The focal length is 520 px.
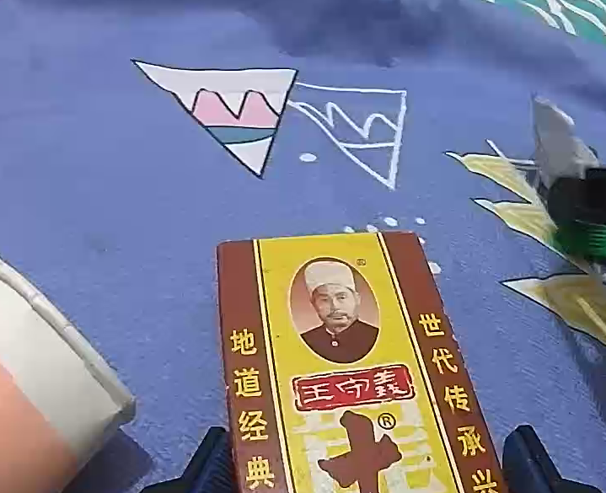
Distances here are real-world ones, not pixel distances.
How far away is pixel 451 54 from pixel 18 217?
26.9 cm

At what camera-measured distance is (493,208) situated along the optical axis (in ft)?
0.694

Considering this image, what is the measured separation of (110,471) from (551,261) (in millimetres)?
177

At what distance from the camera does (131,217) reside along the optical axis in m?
0.177

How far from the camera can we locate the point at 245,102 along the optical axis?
240 mm

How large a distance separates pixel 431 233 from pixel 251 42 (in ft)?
0.544

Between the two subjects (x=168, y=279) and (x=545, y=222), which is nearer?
(x=168, y=279)

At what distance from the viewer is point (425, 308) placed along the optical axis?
134mm

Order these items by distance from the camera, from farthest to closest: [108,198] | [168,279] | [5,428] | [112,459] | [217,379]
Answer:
1. [108,198]
2. [168,279]
3. [217,379]
4. [112,459]
5. [5,428]

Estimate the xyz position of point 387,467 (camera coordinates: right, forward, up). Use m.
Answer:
(0.018, 0.104, -0.048)

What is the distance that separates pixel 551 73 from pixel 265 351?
305 mm

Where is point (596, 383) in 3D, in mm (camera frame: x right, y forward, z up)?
(101, 153, -46)

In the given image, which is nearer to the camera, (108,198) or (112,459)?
(112,459)

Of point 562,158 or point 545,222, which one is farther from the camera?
point 545,222

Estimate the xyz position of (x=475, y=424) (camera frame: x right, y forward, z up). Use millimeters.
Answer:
(40, 111, -41)

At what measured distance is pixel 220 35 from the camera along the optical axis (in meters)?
0.280

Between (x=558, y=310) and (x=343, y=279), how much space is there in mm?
91

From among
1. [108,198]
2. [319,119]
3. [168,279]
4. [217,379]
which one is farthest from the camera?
[319,119]

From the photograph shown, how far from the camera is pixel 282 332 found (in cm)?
12.8

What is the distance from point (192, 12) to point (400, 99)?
13.5 cm

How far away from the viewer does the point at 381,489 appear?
0.331ft

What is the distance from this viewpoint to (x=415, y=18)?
0.303 m

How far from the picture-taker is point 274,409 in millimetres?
114
